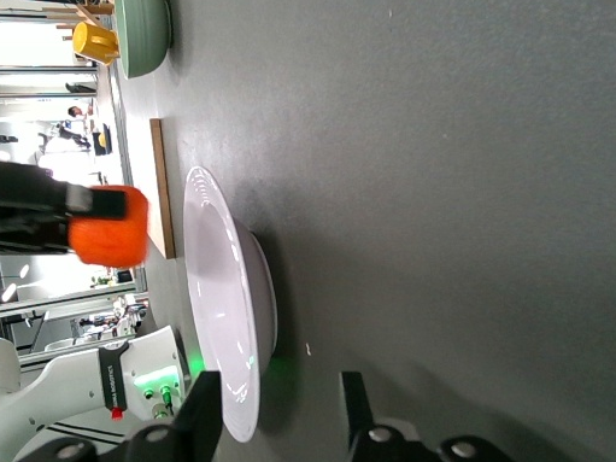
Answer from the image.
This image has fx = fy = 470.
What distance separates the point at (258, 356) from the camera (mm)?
Roughly 281mm.
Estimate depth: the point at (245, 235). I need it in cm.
Approximately 32.1cm.
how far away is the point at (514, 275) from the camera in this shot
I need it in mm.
138mm, roughly.
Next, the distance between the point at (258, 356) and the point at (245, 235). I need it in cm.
Straight line: 8.4cm.
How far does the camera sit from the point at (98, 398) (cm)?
Roughly 81.4cm.
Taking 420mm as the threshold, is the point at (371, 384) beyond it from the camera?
No
